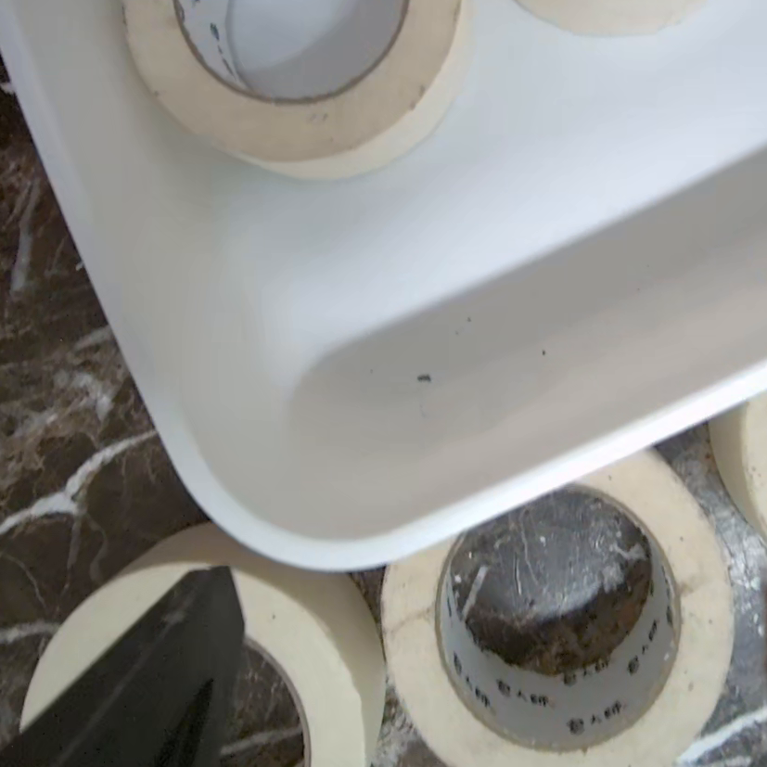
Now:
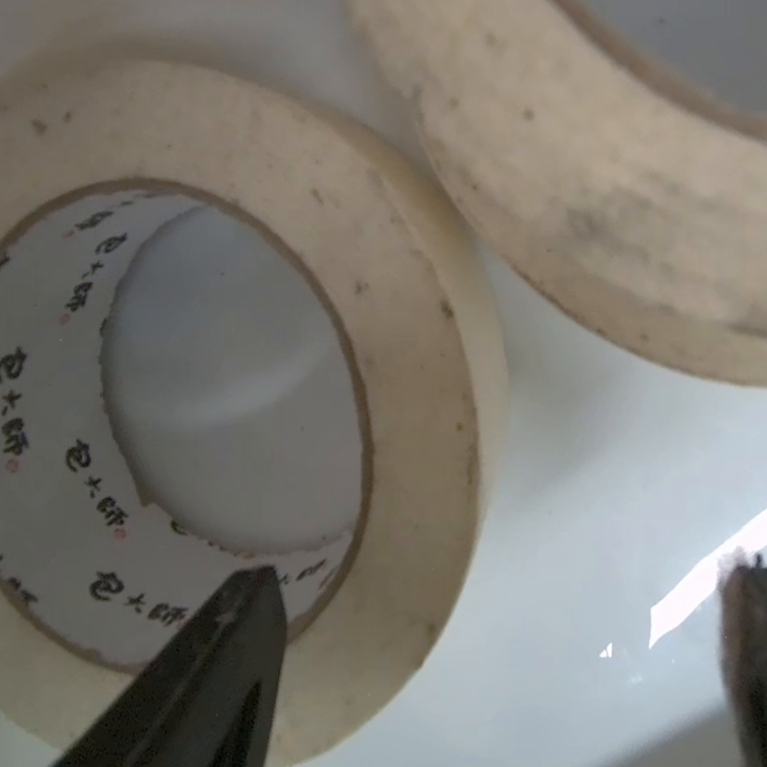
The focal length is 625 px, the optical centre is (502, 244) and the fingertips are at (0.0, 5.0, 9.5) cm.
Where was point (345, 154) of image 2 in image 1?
out of view
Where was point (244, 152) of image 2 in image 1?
out of view
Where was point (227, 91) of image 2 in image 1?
out of view
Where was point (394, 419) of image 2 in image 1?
out of view
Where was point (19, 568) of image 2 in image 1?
[196, 43]
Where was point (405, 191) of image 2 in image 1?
out of view
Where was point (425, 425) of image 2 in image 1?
out of view
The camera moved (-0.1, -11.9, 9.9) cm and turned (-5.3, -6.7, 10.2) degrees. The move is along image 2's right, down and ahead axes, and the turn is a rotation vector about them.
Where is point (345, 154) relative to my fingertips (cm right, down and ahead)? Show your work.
In image 1: out of view, so can't triangulate
Estimated depth ~ 9.6 cm
Right of the camera = (x - centre x) * depth / focal length = (345 - 502) * 9.6 / 625 = -2.4 cm
Down from the camera = (y - centre y) * depth / focal length = (154 - 244) * 9.6 / 625 = -1.4 cm
Offset = (right, down, depth) - fingertips = (-2.4, -1.4, 9.6) - (0.0, 5.0, 9.5) = (-2.4, -6.4, 0.1) cm
Between the fingers? no
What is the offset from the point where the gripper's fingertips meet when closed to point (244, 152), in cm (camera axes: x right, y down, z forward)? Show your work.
In image 1: out of view, so can't triangulate
Estimated depth ~ 9.8 cm
Right of the camera = (x - centre x) * depth / focal length = (244 - 502) * 9.8 / 625 = -4.0 cm
Down from the camera = (y - centre y) * depth / focal length = (152 - 244) * 9.8 / 625 = -1.4 cm
Offset = (right, down, depth) - fingertips = (-4.0, -1.4, 9.8) - (0.0, 5.0, 9.5) = (-4.0, -6.4, 0.3) cm
Between the fingers? no
